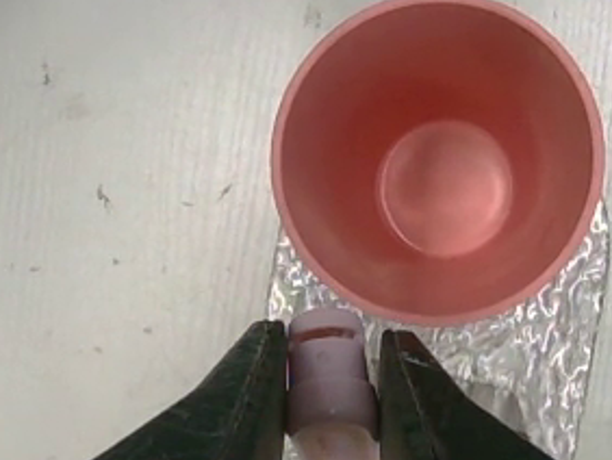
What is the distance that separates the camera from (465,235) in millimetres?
300

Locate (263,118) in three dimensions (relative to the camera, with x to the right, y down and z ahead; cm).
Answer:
(-1.5, -4.2, 32.1)

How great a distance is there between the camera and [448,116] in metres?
0.298

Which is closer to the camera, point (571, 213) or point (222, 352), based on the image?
point (571, 213)

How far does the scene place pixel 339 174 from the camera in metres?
0.259

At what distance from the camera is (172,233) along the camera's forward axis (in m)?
0.327

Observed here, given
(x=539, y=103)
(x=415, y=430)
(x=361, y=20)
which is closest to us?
(x=415, y=430)

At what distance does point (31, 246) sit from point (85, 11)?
94 millimetres

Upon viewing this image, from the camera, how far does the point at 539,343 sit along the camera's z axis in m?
0.297

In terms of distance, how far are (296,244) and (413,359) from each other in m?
0.083

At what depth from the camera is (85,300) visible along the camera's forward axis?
0.333 metres

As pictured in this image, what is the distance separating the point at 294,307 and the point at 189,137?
0.075 m

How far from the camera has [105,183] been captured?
333 millimetres

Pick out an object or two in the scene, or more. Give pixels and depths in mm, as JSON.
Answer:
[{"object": "toothbrush", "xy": [330, 389], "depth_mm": 133}, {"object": "pink cup", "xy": [439, 159], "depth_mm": 302}]

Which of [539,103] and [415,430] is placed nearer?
[415,430]

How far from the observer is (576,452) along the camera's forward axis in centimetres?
29.5

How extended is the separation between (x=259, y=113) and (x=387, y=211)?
0.203ft

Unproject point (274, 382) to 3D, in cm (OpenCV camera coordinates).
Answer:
(-0.4, 2.1, 11.9)
